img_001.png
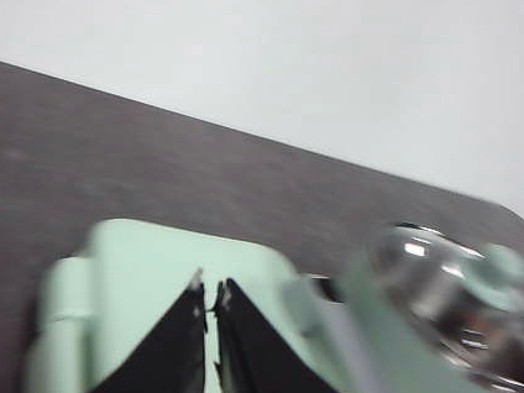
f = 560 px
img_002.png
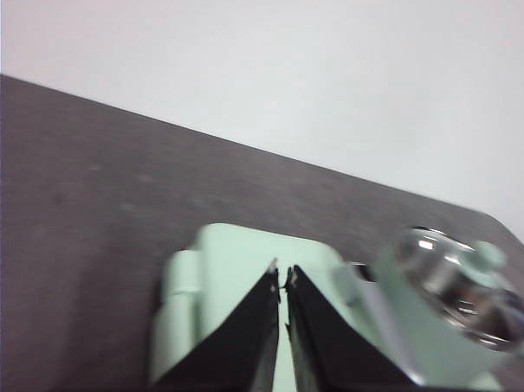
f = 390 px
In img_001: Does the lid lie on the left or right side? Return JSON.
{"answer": "right"}
